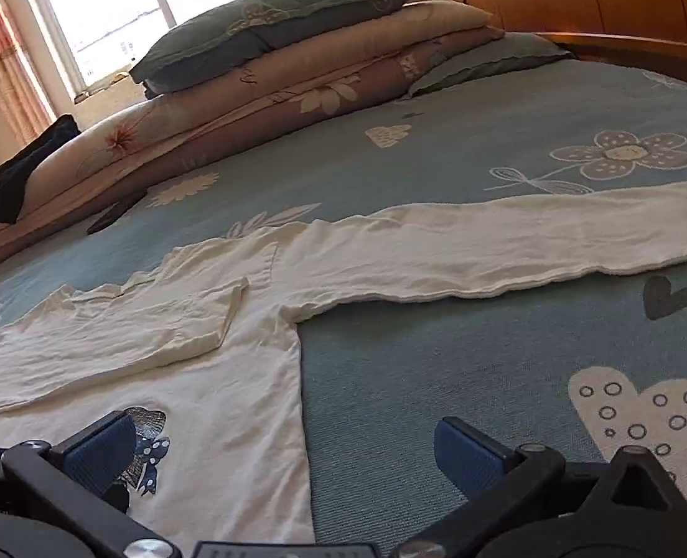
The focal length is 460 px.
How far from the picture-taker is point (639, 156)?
38.2cm

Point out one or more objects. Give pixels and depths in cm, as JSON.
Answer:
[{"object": "dark garment", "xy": [17, 176], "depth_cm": 92.6}]

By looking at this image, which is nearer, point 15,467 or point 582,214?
point 15,467

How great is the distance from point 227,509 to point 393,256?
0.721 ft

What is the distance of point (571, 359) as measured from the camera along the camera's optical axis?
0.704 feet

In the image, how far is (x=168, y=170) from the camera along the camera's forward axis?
0.99 metres

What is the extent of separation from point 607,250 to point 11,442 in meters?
0.47

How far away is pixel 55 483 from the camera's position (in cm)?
6.4

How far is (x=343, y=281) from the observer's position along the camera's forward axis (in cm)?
34.3

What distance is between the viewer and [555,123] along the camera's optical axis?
526mm

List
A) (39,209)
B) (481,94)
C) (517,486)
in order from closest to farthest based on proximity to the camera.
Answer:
(517,486) < (481,94) < (39,209)

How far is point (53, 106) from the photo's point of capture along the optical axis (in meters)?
2.25

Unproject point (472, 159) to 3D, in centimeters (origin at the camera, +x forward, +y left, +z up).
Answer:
(49.8, -14.6, 13.4)

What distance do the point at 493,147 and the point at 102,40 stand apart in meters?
2.69

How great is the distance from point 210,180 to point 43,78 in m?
2.27

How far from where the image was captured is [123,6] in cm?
217.3

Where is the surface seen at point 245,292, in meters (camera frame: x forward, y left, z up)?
(0.388, 0.083, -0.011)

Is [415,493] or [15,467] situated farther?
[415,493]
